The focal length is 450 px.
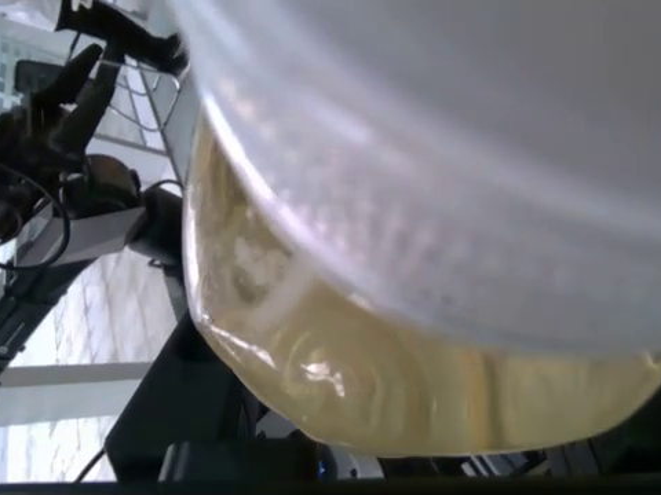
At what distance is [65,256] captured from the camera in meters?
0.477

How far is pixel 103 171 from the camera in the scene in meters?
0.500

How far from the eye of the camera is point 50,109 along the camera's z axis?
46.4cm

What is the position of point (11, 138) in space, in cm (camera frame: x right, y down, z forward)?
(-31.0, -10.7, 44.3)

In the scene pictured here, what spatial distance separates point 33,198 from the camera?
457 millimetres

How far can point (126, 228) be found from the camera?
1.666 feet

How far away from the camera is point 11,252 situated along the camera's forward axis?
1.557ft

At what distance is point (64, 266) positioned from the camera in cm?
49.7

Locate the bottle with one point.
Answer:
(427,275)

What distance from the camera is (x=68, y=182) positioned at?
18.57 inches

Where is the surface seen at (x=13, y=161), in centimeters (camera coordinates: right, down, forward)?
(-30.8, -8.4, 44.1)
